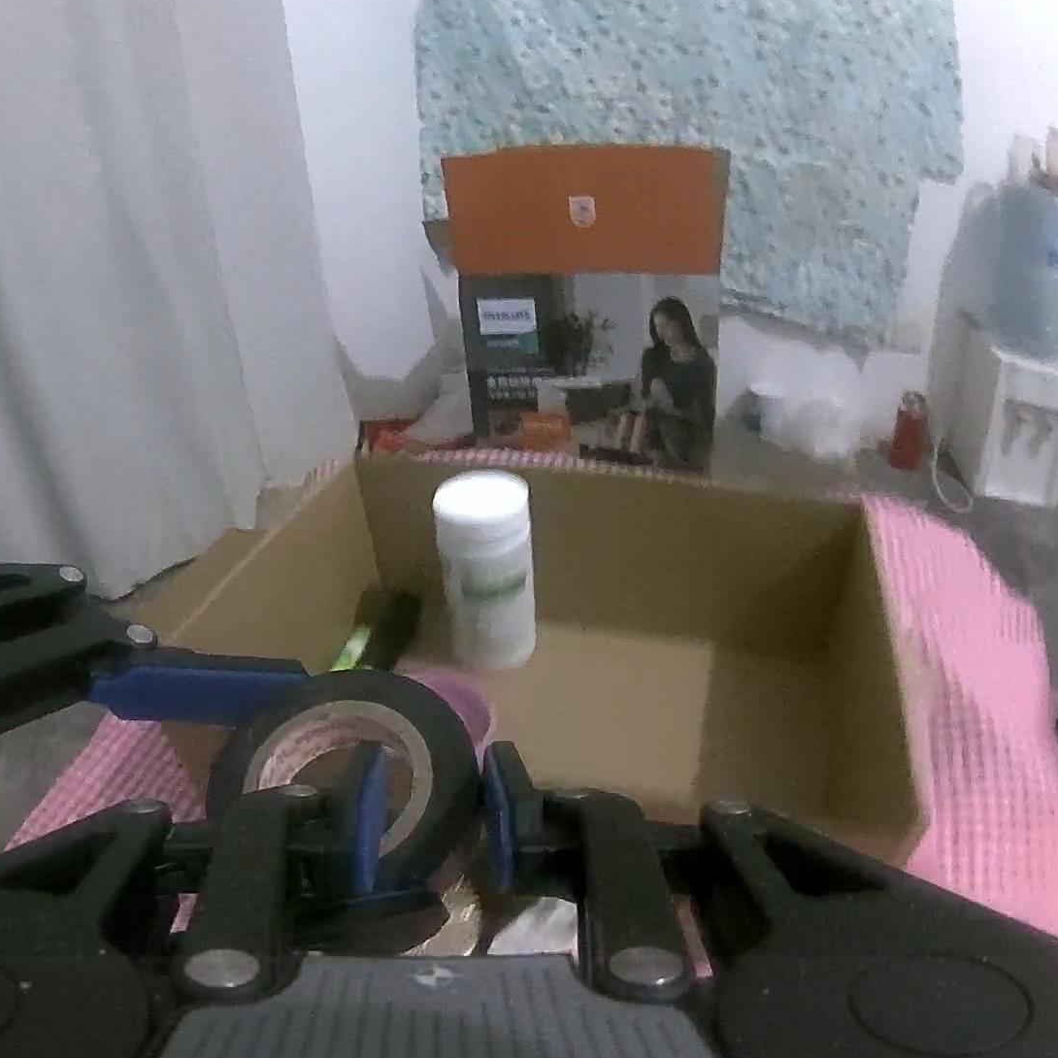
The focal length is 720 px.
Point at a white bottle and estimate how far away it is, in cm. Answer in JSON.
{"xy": [485, 568], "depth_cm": 37.6}
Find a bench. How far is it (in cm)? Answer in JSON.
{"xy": [974, 660], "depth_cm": 35.0}
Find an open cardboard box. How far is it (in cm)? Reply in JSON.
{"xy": [810, 700], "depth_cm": 36.0}
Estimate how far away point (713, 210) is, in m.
0.93
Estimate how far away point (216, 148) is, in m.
1.23
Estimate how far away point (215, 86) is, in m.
1.14
